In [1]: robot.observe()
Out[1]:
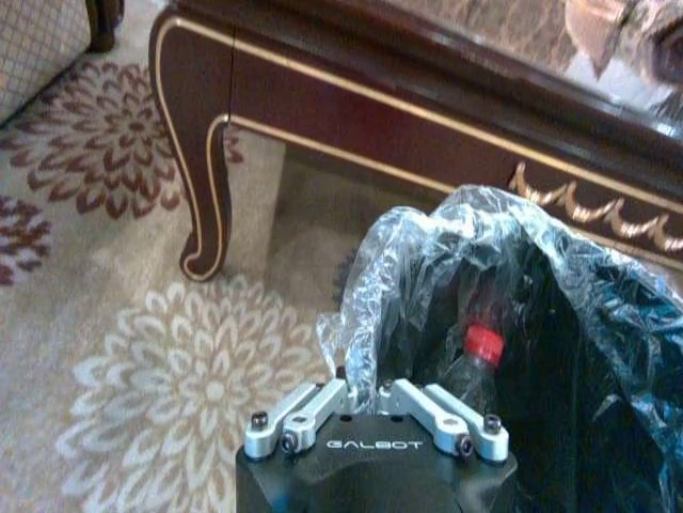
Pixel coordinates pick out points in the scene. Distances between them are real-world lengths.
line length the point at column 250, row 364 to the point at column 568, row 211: 0.661 m
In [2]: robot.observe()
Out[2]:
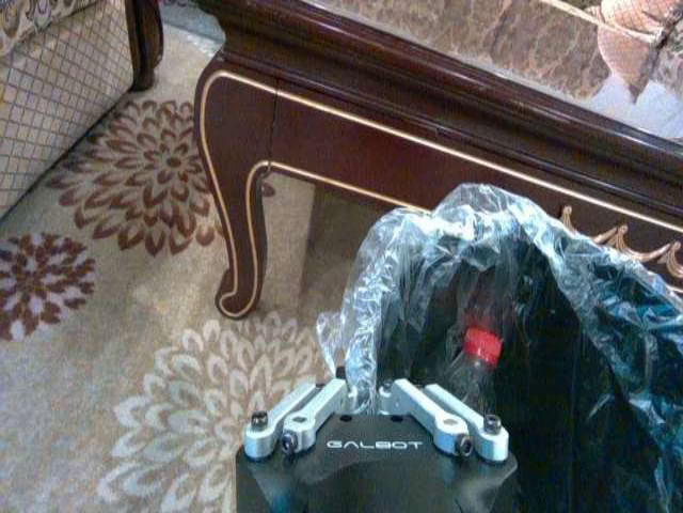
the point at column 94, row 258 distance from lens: 0.760 m
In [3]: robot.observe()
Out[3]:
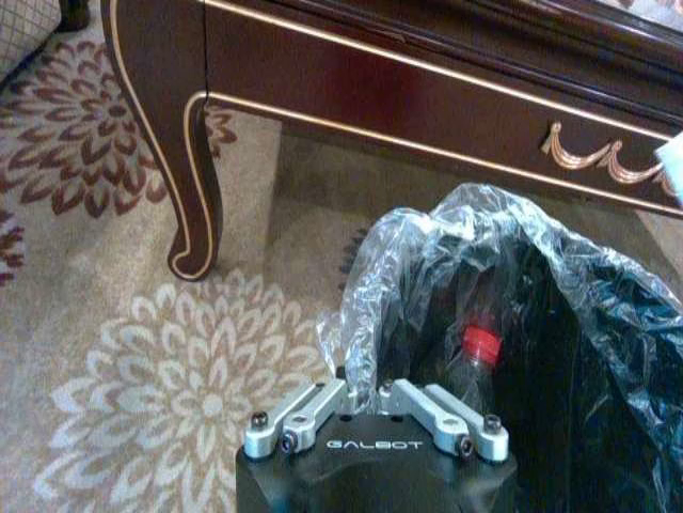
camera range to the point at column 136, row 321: 0.616 m
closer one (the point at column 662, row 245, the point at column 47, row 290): the point at column 47, row 290
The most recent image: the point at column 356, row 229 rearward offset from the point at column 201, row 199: 0.298 m
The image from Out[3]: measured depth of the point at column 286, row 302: 0.709 m
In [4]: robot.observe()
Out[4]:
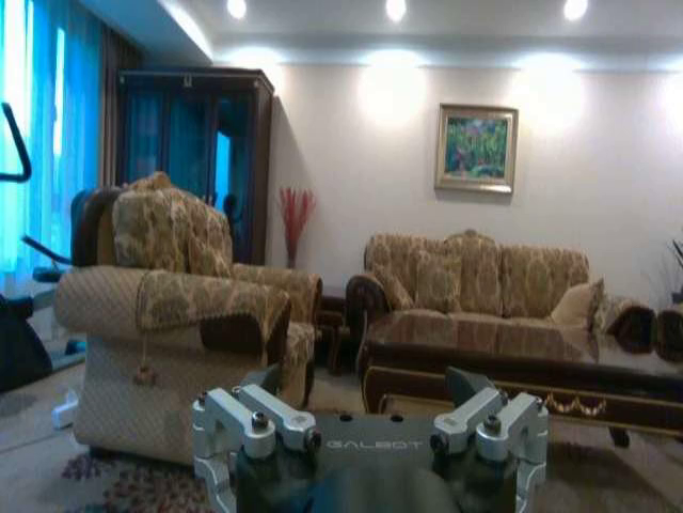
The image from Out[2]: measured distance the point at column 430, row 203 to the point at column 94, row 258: 0.724 m
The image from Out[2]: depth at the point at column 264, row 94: 0.512 m
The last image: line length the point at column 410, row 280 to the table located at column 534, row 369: 1.770 m
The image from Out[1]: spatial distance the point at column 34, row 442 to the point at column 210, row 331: 0.283 m
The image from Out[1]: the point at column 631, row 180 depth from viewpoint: 0.632 m
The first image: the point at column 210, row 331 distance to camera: 0.698 m
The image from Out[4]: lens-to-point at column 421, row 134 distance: 3.618 m
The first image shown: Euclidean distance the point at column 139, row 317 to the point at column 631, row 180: 0.950 m
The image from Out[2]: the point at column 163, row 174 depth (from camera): 0.967 m
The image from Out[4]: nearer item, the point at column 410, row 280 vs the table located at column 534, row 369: the table located at column 534, row 369
